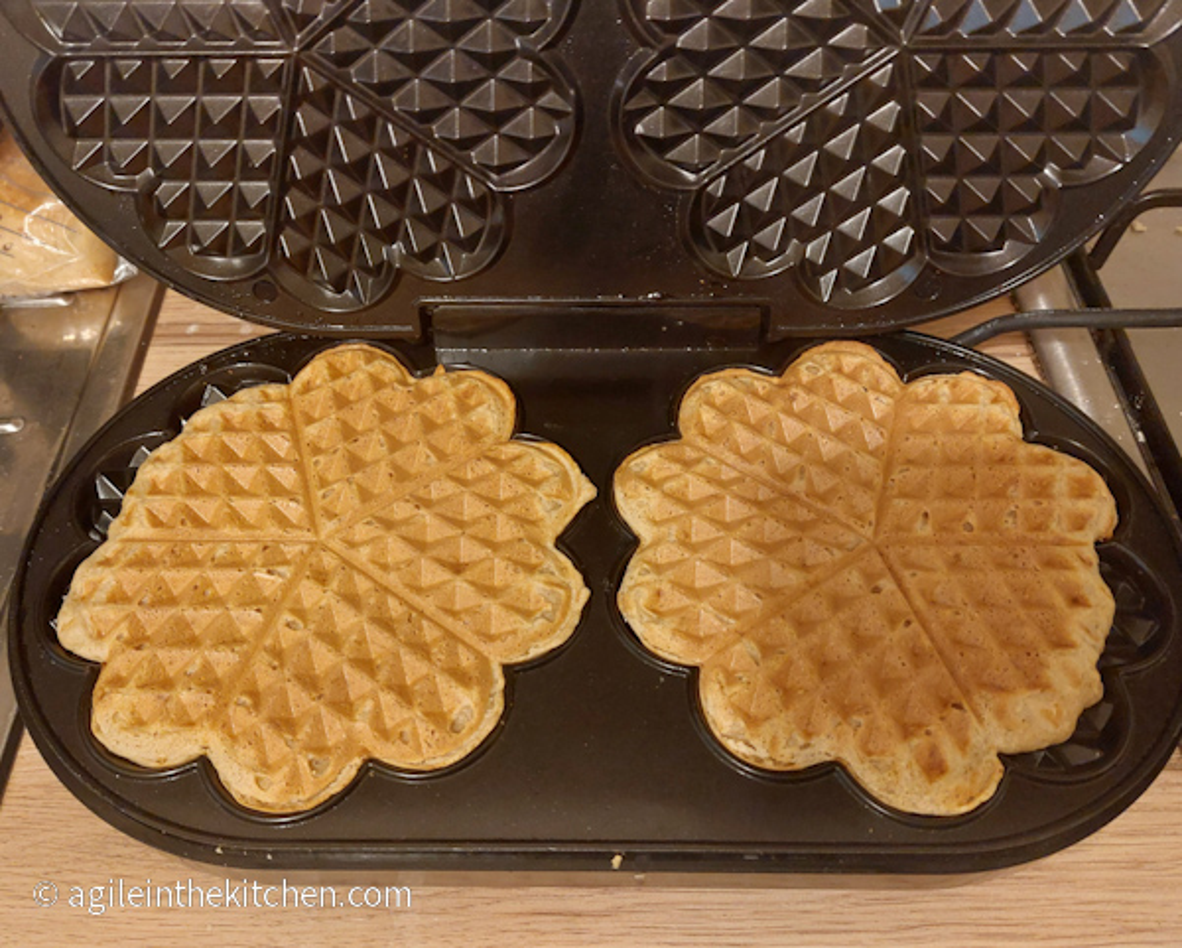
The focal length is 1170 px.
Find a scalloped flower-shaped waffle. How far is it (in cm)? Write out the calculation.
Position in the image: (329, 578)
Edge pixels: (93, 700), (566, 456)
Size in pixels = √((566 − 93)² + (700 − 456)²) = 532 px
Actual size ≈ 15.8 cm
Depth = focal length × actual size ÷ size in pixels = 1170 × 15.8 ÷ 532 = 34.7 cm
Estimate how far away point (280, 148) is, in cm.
34.6
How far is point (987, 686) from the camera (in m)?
0.323
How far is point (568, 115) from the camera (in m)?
0.337
